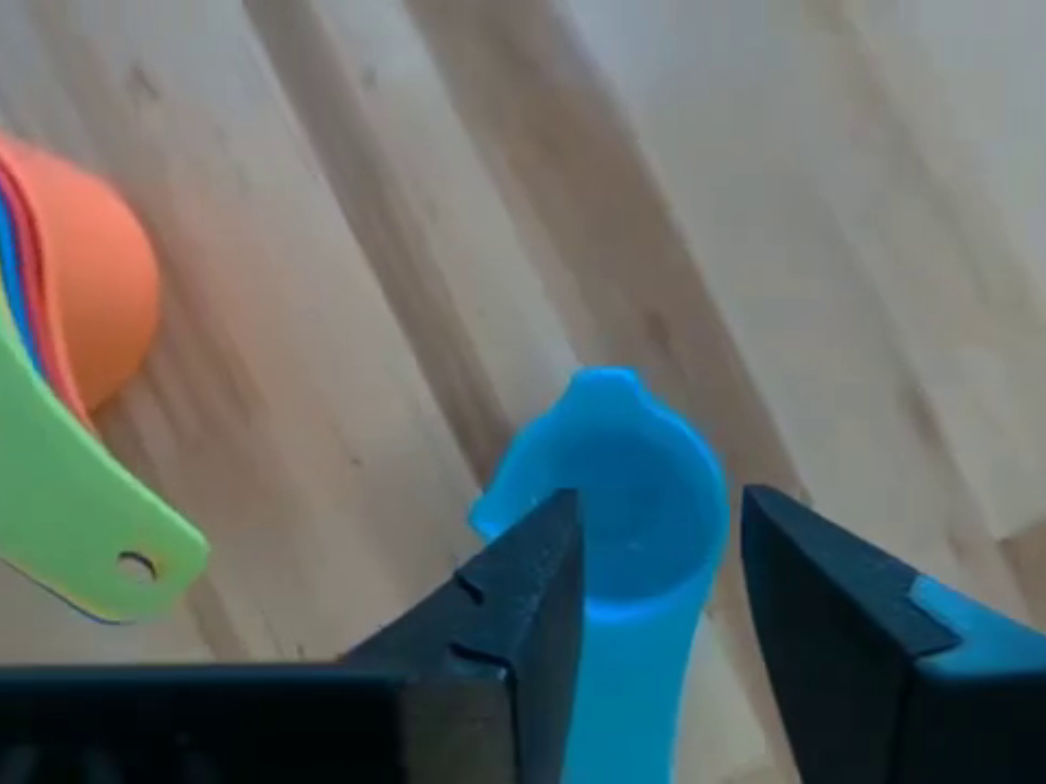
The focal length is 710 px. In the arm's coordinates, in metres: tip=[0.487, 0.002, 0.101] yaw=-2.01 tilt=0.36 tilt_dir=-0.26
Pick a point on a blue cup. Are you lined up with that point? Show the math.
Blue cup: at (613, 447)
Spot straight below the gripper: (662, 465)
Offset right in the image ~ -0.013 m
Offset up in the image ~ 0.004 m
Image right, in the arm's axes = (cos(yaw), sin(yaw)) = (cos(-2.01), sin(-2.01)) = (-0.425, -0.905)
Image up, in the arm's axes = (-sin(yaw), cos(yaw)) = (0.905, -0.425)
Move = offset right * image right + offset up * image up = -0.013 * (-0.425, -0.905) + 0.004 * (0.905, -0.425) = (0.009, 0.010) m
Target = tip + move = (0.487, 0.002) + (0.009, 0.010) = (0.496, 0.012) m
Distance to move = sqrt(0.009**2 + 0.010**2) = 0.013 m
Lined up (within 0.02 m)? 0.013 < 0.02, so yes
